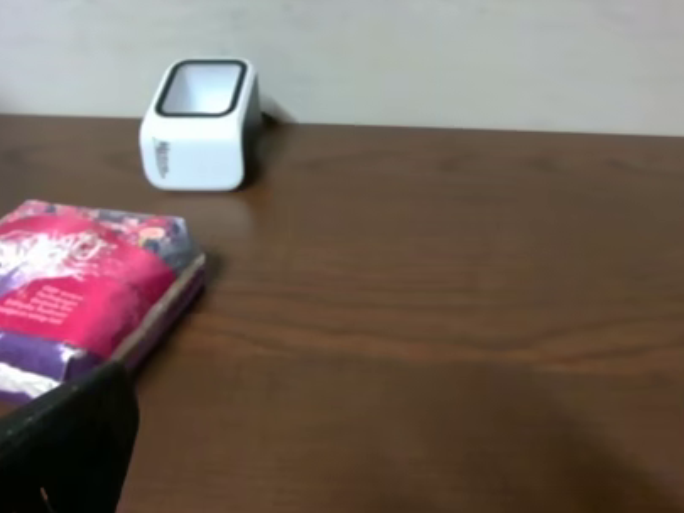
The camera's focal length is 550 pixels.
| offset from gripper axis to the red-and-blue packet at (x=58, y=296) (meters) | 0.176 left, 0.082 down |
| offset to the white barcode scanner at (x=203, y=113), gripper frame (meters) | 0.173 left, 0.047 down, 0.384 forward |
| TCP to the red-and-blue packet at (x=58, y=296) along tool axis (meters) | 0.159 |
